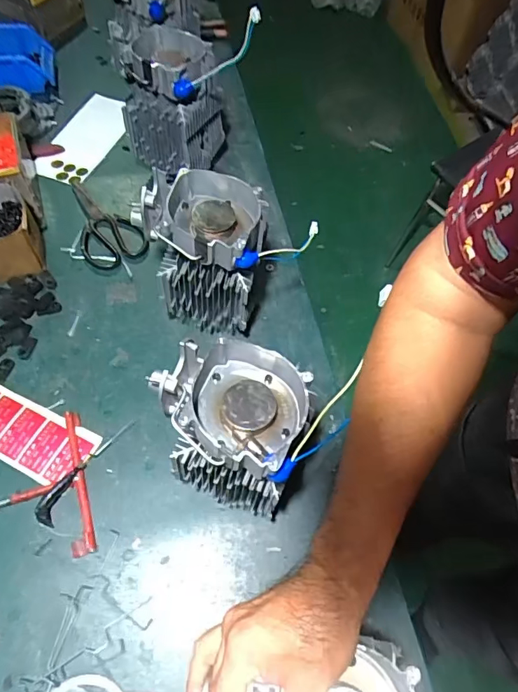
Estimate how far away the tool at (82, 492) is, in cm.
58.2
